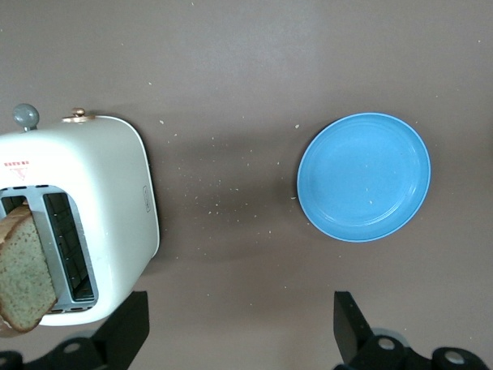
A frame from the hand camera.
Query: If this photo were flipped vertically, would the toaster appear on the left or right side of the gripper?
Result: Left
Query: To reach the blue plate near x=365, y=173 from the image centre, should the gripper move towards or away from the image's right edge?
Result: Towards
